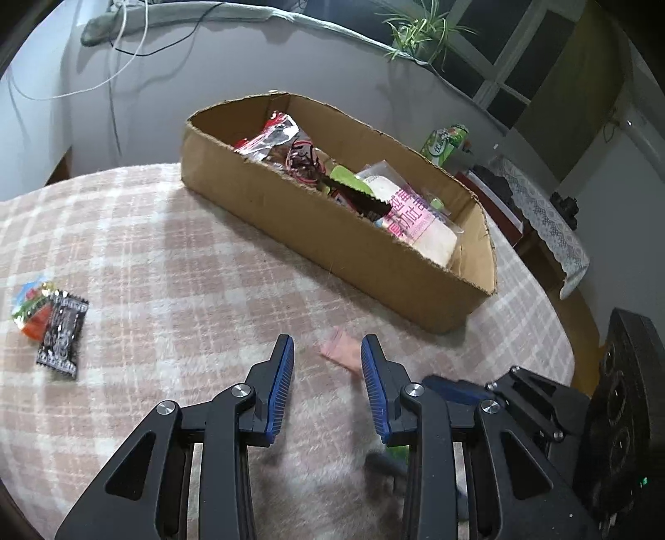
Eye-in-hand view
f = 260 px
- What's the camera's distance to the surface at 389,287 (m)?
- 0.168 metres.
- between the surface at 482,93 and the surface at 156,202 which is further from camera
- The surface at 482,93.
- which is nearer, the surface at 189,94 or the surface at 254,258
- The surface at 254,258.
- Distance from the surface at 189,94 to the surface at 389,287 (m)?
- 0.590 metres.
- I need to know which is nearer the camera, the surface at 333,151 or the surface at 510,229.
- The surface at 333,151.
- From the surface at 333,151, how far is the surface at 510,229 (m)?
- 0.708 metres.
- What's the spatial distance between the surface at 156,202 and the surface at 482,93 (m)?
- 2.333 metres.
